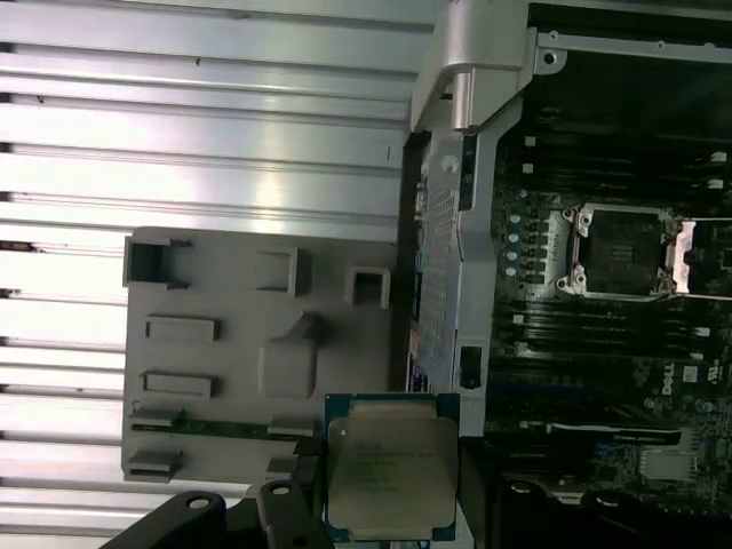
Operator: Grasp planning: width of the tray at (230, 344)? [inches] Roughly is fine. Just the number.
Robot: 8
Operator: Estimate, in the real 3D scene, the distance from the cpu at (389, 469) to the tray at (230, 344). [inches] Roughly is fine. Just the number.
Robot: 10
